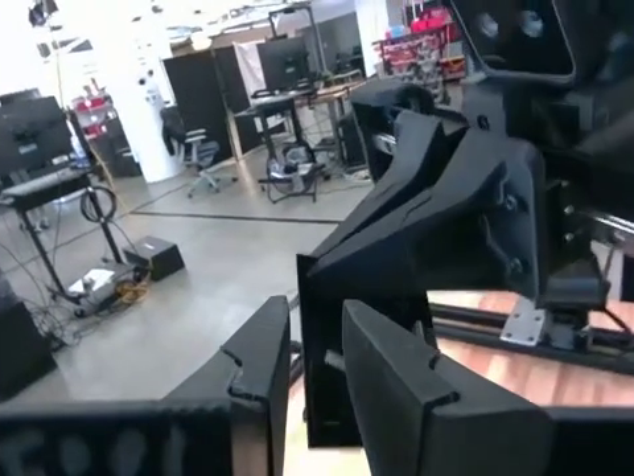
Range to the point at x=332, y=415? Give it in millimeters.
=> Depth: 149mm.
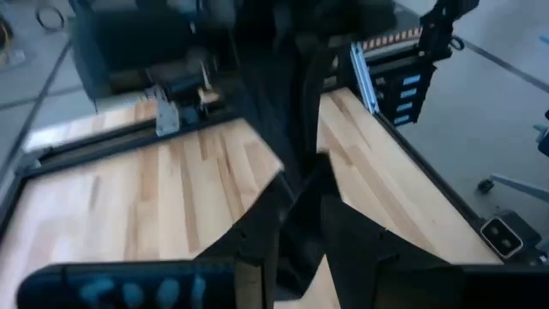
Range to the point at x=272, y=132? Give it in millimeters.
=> Depth: 159mm.
